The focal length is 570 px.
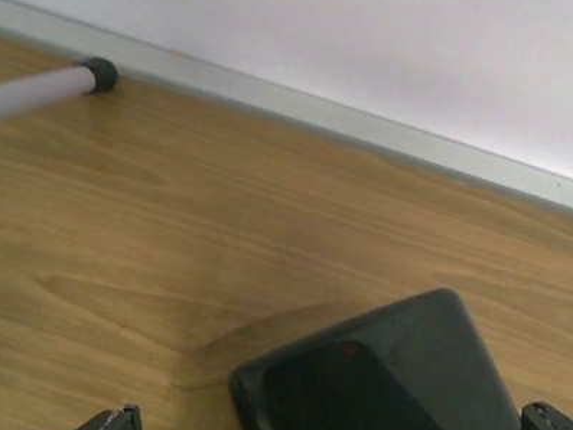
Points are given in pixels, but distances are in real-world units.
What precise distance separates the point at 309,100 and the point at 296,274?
0.108 metres

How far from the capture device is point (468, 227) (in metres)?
0.308

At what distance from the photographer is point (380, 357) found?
0.081 m

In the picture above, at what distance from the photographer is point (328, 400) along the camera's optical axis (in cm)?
7.8

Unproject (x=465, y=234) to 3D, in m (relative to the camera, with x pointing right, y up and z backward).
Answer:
(0.099, -0.011, -0.307)

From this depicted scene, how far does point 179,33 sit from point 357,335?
0.897 feet

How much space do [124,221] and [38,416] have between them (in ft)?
0.332

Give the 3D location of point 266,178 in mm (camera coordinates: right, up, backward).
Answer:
(-11, 20, -314)

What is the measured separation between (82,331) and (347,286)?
131 millimetres

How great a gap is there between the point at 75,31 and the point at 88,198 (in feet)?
0.348

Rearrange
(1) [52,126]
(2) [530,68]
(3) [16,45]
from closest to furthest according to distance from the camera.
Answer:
(2) [530,68] < (1) [52,126] < (3) [16,45]

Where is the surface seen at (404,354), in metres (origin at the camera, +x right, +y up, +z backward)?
(0.017, -0.020, -0.081)

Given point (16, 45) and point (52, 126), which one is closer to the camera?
point (52, 126)

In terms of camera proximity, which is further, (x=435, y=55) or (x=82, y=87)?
(x=82, y=87)

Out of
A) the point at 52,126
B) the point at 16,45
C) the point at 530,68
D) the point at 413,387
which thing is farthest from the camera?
the point at 16,45

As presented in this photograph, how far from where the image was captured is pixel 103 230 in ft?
0.973

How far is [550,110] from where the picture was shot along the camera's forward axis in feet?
0.927

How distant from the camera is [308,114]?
33.3 centimetres

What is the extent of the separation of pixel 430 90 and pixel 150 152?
155 millimetres

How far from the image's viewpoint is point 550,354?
0.922 feet

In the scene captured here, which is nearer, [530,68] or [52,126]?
[530,68]

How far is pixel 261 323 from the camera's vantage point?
0.280 meters

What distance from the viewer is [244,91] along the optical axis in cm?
33.7
